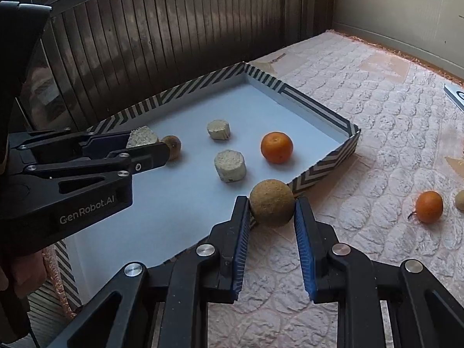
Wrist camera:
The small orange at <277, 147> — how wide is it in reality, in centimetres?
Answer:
3
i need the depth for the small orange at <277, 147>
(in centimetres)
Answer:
24
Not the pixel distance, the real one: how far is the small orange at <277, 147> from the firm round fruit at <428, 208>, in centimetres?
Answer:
17
